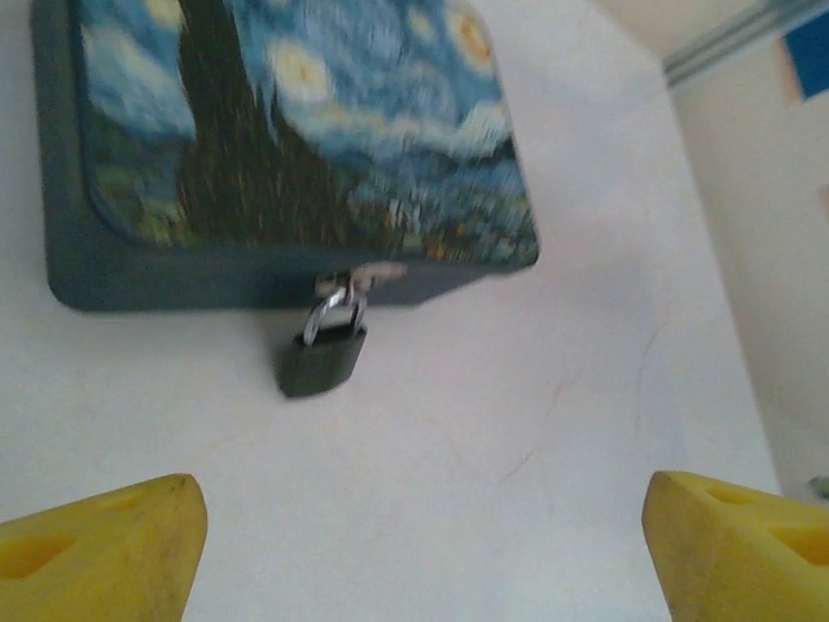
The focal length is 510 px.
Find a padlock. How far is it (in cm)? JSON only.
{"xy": [317, 362], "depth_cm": 19.7}
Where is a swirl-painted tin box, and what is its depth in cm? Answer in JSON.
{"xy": [242, 149], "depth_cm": 13.9}
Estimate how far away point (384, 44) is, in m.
0.190
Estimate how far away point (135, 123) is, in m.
0.121
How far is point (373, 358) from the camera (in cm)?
24.5
